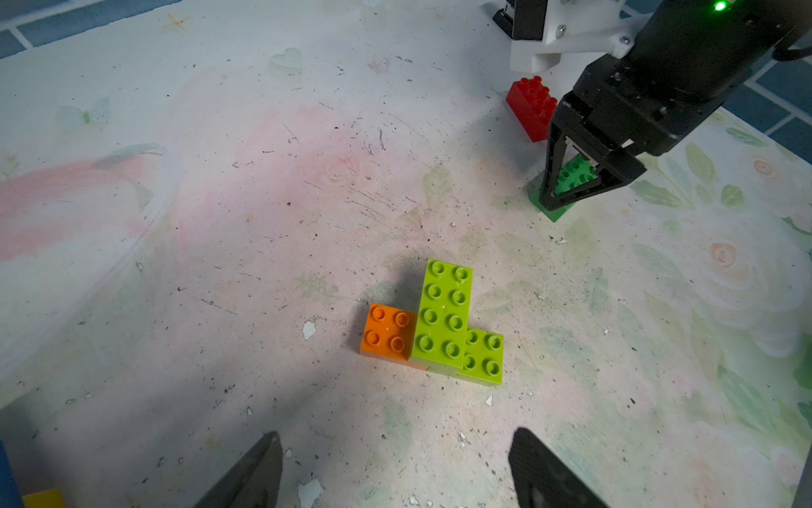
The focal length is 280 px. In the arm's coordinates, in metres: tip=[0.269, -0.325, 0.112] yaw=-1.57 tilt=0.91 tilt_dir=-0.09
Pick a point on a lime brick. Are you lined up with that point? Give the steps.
Lime brick: at (443, 312)
Where the gripper would land, going straight down: (380, 424)
Error right in the picture: about 0.035 m
Error up in the picture: about 0.059 m
Picture right, in the arm's axes = (cos(yaw), sin(yaw)) = (cos(-1.57), sin(-1.57)) = (0.001, -1.000)
Picture up, in the arm's axes = (-sin(yaw), cos(yaw)) = (1.000, 0.001)
Move = error right * picture right + error up * picture up = 0.035 * (0.001, -1.000) + 0.059 * (1.000, 0.001) = (0.059, -0.035) m
Target = tip + move = (0.269, -0.325) + (0.059, -0.035) = (0.328, -0.360) m
Distance to move = sqrt(0.059^2 + (-0.035)^2) = 0.069 m
Lined up (within 0.02 m)? 0.069 >= 0.02, so no
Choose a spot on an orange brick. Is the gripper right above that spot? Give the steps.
Orange brick: at (389, 331)
Where the gripper would land, going straight down: (380, 424)
Error right in the picture: about 0.004 m
Error up in the picture: about 0.052 m
Picture right, in the arm's axes = (cos(yaw), sin(yaw)) = (cos(-1.57), sin(-1.57)) = (0.001, -1.000)
Picture up, in the arm's axes = (-sin(yaw), cos(yaw)) = (1.000, 0.001)
Move = error right * picture right + error up * picture up = 0.004 * (0.001, -1.000) + 0.052 * (1.000, 0.001) = (0.052, -0.004) m
Target = tip + move = (0.269, -0.325) + (0.052, -0.004) = (0.321, -0.329) m
Distance to move = sqrt(0.052^2 + (-0.004)^2) = 0.052 m
Lined up (within 0.02 m)? 0.052 >= 0.02, so no
